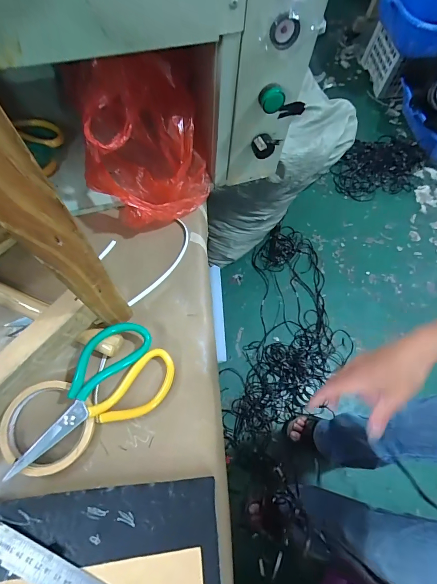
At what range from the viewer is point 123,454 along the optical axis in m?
0.344

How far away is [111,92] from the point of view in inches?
14.87

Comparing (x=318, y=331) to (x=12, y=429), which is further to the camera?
(x=318, y=331)

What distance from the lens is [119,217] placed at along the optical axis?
458mm

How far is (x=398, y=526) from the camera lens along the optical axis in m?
0.502

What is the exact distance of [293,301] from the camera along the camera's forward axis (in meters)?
1.166

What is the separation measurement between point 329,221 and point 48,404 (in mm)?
1206

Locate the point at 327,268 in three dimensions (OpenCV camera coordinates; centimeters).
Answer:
(42.3, -9.1, 122.6)

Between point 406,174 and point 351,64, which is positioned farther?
point 351,64

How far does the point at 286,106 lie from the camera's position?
0.389m

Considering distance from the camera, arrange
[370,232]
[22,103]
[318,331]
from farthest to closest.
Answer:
1. [370,232]
2. [318,331]
3. [22,103]

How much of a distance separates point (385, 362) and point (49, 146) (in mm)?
548

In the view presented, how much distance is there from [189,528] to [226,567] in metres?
0.069

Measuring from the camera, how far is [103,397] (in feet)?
1.173

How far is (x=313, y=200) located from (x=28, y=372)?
4.155 feet

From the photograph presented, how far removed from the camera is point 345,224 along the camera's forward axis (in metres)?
1.289

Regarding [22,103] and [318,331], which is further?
[318,331]

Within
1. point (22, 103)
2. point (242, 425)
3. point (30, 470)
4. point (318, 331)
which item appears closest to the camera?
point (30, 470)

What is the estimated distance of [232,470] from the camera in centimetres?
92.7

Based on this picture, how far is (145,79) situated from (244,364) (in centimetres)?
87.4

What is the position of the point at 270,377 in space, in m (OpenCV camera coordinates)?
(0.173, 0.284, 1.050)

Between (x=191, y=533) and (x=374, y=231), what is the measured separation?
1269 mm

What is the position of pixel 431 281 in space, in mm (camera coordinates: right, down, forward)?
(809, -38, 1202)
